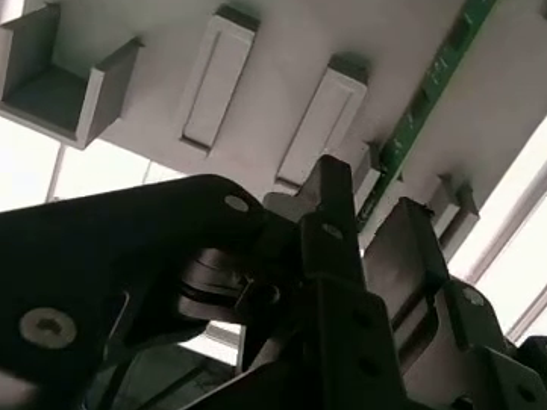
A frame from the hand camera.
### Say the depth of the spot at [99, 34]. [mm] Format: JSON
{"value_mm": 249}

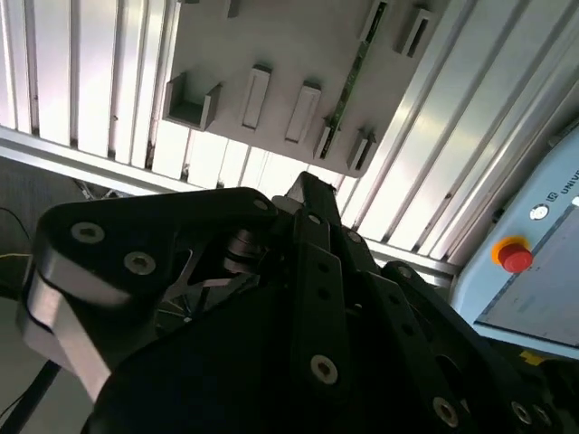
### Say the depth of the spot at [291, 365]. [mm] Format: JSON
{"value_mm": 64}

